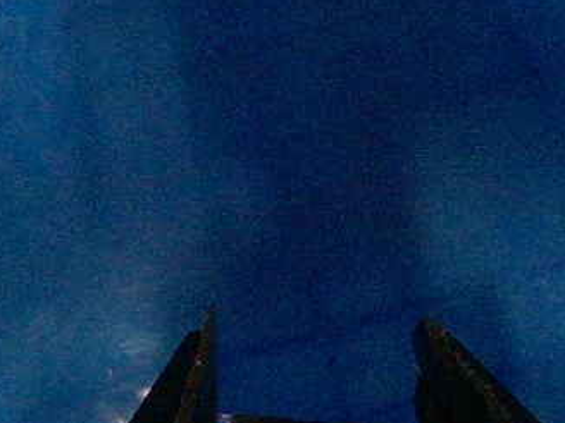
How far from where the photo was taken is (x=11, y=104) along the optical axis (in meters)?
0.216

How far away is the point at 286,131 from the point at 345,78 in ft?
0.085

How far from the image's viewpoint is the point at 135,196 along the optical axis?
0.210 meters

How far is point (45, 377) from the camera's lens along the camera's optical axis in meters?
0.198

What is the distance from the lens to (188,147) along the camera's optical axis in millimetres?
214

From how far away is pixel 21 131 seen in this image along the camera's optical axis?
214 mm

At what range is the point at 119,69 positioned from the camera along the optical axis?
0.721 ft

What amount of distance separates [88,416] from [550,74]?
17.3cm

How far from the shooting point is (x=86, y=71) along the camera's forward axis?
22.0 centimetres

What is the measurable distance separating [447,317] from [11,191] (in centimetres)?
13.7

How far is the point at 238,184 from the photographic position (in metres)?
0.209

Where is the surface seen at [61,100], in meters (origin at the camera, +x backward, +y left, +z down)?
(-0.217, 0.070, -0.035)

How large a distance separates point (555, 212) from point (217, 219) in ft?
0.328

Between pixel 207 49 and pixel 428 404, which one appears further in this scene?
pixel 207 49

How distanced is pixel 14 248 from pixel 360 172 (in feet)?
0.348

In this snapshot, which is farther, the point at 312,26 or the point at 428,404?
the point at 312,26

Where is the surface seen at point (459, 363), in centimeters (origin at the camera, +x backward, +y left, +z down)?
(-8.8, -2.2, 1.9)

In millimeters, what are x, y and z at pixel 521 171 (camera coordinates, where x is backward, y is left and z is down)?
(-213, -72, -12)

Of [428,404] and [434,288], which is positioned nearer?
[428,404]

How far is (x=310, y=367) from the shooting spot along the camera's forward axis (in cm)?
19.4
